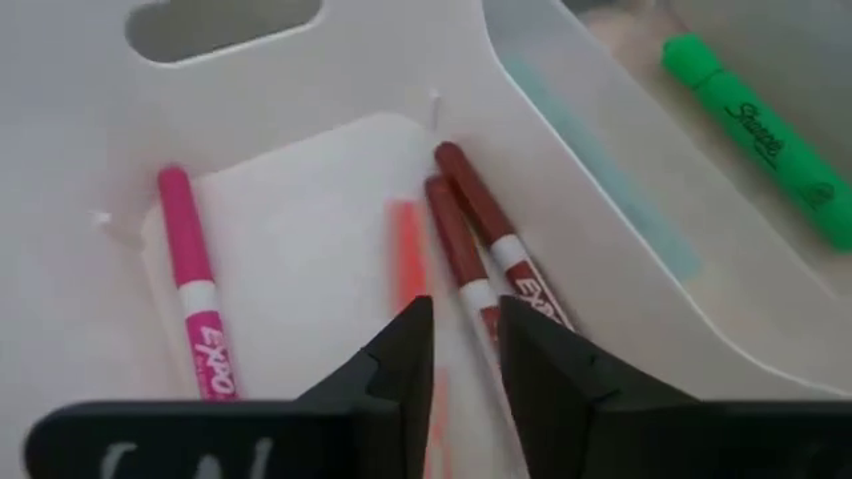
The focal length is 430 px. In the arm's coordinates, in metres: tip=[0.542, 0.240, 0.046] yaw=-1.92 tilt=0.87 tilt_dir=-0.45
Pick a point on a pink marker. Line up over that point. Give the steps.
Pink marker: pixel (191, 265)
Going straight down, the gripper lands at: (446, 356)
Offset right in the picture ≈ -0.083 m
Offset up in the picture ≈ 0.022 m
Picture right, in the arm's axes = (cos(yaw), sin(yaw)) = (cos(-1.92), sin(-1.92)) = (-0.342, -0.940)
Picture up, in the arm's axes = (-sin(yaw), cos(yaw)) = (0.940, -0.342)
Move = offset right * picture right + offset up * picture up = -0.083 * (-0.342, -0.940) + 0.022 * (0.940, -0.342) = (0.049, 0.070) m
New position = tip + move = (0.542, 0.240) + (0.049, 0.070) = (0.591, 0.310) m
Length of the move = sqrt(0.049^2 + 0.070^2) = 0.085 m
Lined up to begin with (within 0.02 m)? 0.085 >= 0.02, so no
